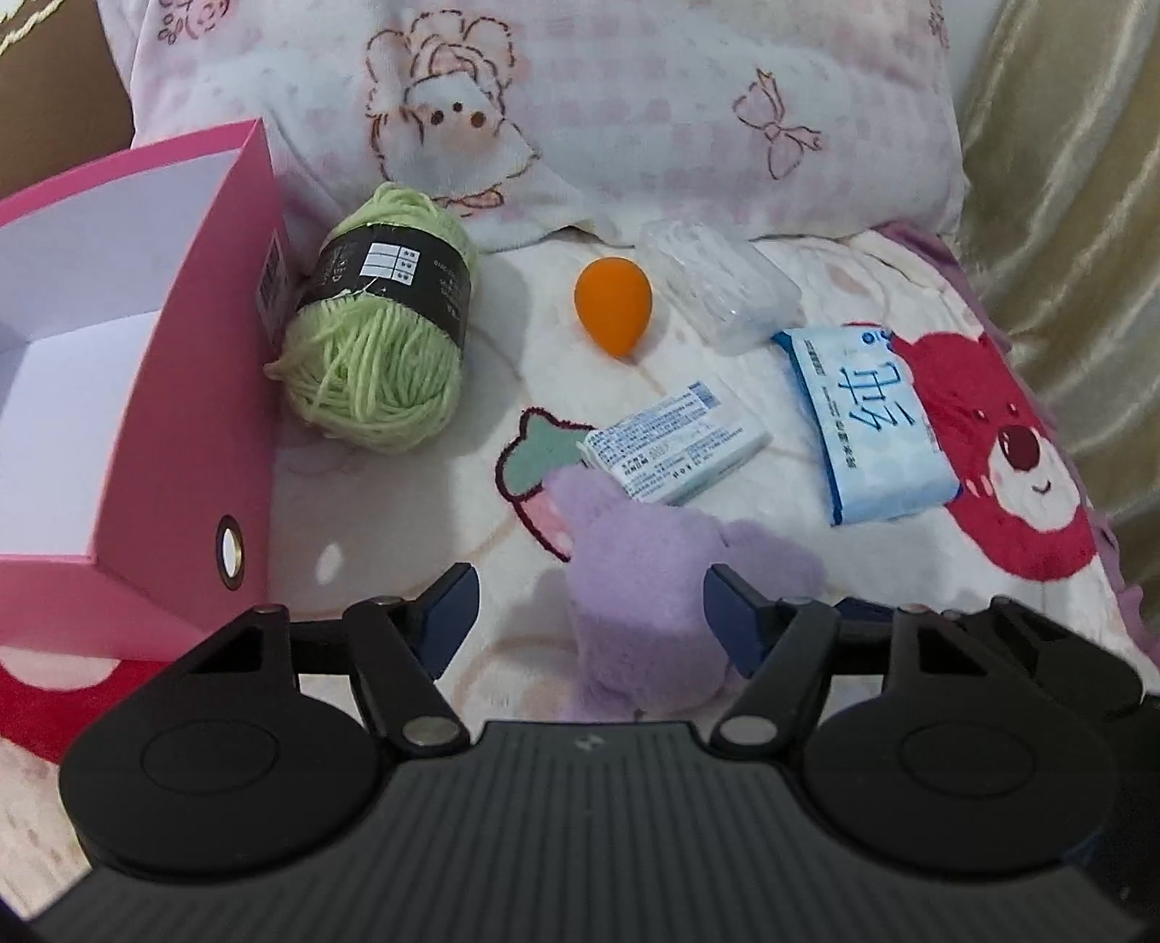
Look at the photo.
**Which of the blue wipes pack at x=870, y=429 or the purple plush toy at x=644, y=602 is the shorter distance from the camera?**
the purple plush toy

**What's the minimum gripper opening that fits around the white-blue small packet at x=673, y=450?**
about 4.3 cm

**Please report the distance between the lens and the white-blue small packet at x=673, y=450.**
about 22.1 cm

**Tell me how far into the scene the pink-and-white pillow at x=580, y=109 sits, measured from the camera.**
about 23.8 cm

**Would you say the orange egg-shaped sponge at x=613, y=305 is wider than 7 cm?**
no

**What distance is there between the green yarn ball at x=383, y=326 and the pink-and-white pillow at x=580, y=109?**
about 16.8 cm

